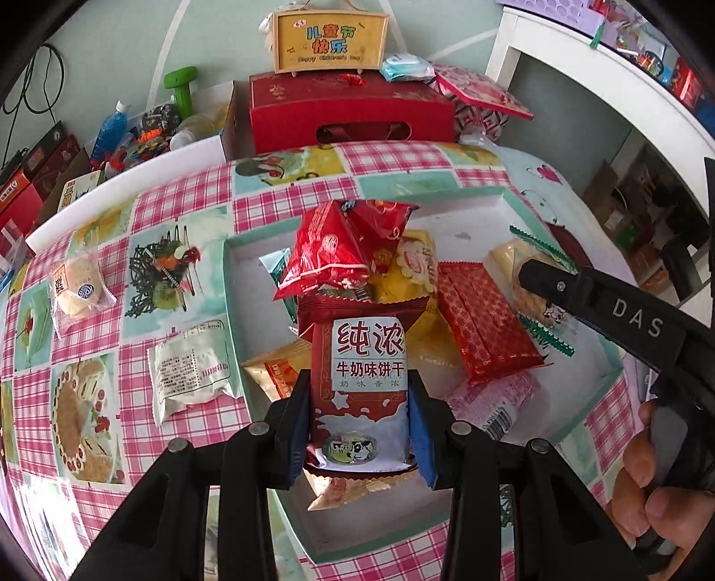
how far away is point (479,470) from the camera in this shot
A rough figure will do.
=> 6cm.
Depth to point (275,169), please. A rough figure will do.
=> 26cm.
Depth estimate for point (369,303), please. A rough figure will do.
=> 12cm.
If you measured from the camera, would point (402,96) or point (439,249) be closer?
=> Point (439,249).
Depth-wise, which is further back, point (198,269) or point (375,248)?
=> Point (198,269).
